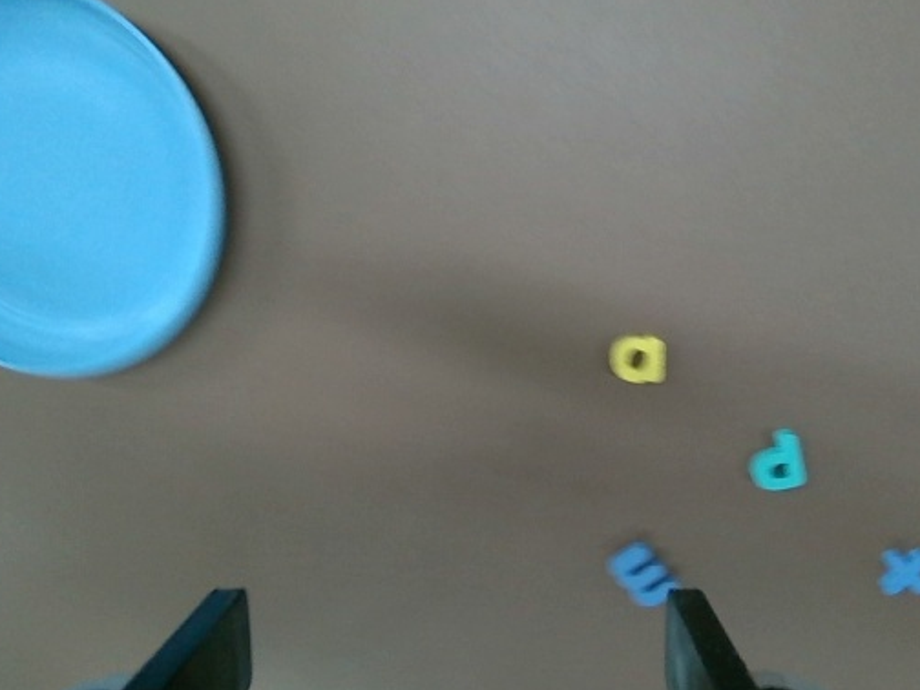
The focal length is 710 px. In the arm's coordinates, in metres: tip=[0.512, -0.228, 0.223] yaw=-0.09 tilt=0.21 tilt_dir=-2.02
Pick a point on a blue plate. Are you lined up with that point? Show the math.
Blue plate: at (70, 181)
Going straight down, the gripper lands at: (515, 336)
Gap right in the image ≈ -0.232 m
Gap up in the image ≈ 0.086 m
Image right, in the arm's axes = (cos(yaw), sin(yaw)) = (cos(-0.09), sin(-0.09)) = (0.996, -0.090)
Image up, in the arm's axes = (-sin(yaw), cos(yaw)) = (0.090, 0.996)
Move = gap right × image right + gap up × image up = -0.232 × (0.996, -0.090) + 0.086 × (0.090, 0.996) = (-0.223, 0.107) m
Target = tip + move = (0.512, -0.228) + (-0.223, 0.107) = (0.289, -0.121) m
Length of the move = √((-0.223)² + 0.107²) = 0.247 m
Lined up (within 0.02 m)? 0.247 ≥ 0.02, so no
